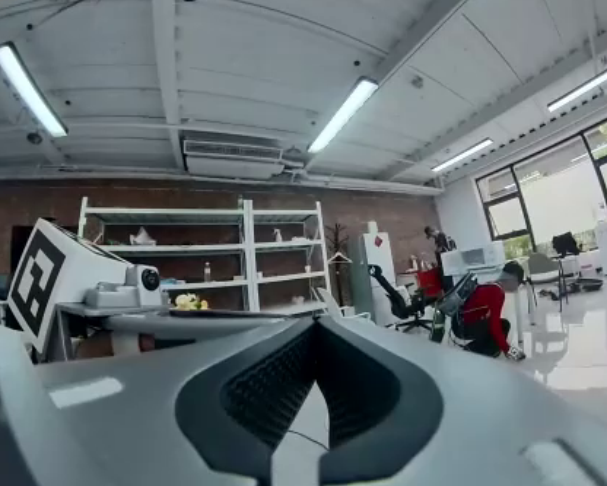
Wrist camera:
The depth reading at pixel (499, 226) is 3.93 m.
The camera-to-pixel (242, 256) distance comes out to 3.07 m.
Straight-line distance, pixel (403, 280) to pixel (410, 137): 2.64 m.
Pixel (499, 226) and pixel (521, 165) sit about 1.46 m from each other.
